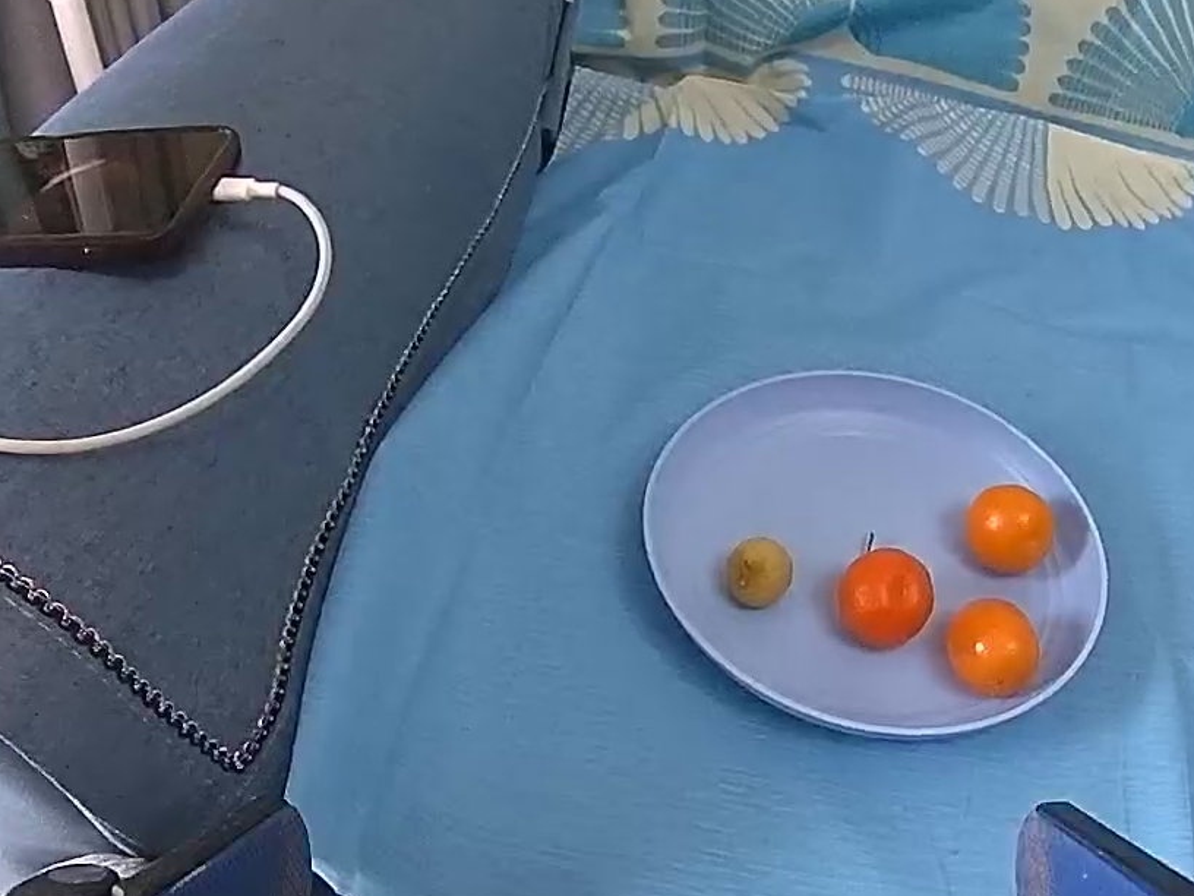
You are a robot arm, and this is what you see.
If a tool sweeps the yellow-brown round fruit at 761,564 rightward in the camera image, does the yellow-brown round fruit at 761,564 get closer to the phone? no
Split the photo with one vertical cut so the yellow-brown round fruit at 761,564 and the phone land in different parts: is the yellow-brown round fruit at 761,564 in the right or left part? right
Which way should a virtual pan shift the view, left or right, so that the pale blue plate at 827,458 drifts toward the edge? left
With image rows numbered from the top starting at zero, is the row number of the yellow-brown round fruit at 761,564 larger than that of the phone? yes
